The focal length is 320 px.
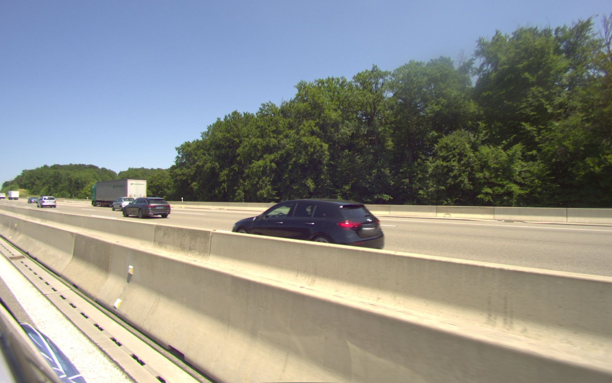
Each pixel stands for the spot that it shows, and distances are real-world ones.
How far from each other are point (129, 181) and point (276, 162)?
86.4 feet

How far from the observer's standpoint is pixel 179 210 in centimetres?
2058

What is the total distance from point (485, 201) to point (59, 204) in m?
55.6

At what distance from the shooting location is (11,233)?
1125 centimetres

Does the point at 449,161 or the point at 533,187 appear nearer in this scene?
the point at 533,187

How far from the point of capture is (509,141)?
37364 mm

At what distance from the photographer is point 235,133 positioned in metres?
72.6

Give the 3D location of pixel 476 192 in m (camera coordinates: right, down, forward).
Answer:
(20.29, 0.23, 36.88)

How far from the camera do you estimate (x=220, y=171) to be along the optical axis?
77717 millimetres

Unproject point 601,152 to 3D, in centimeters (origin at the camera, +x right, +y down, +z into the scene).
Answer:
(2815, -349, 2987)

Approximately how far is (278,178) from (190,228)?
150 ft

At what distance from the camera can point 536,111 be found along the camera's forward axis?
36.8 m

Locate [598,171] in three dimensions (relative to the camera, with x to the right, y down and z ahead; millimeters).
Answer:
(26990, -1653, 28842)

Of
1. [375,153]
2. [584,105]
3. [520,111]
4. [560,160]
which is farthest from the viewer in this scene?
[375,153]

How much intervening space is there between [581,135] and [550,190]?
586 cm

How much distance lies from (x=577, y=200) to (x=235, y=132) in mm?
60585

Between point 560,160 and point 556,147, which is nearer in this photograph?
point 556,147

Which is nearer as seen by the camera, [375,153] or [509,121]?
[509,121]

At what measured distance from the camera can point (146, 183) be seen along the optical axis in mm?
42490

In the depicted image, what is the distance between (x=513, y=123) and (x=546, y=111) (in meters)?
3.44

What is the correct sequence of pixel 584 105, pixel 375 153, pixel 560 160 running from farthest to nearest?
pixel 375 153 > pixel 560 160 > pixel 584 105

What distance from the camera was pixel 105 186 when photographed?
4847 centimetres

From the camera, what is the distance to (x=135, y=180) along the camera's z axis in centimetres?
4157
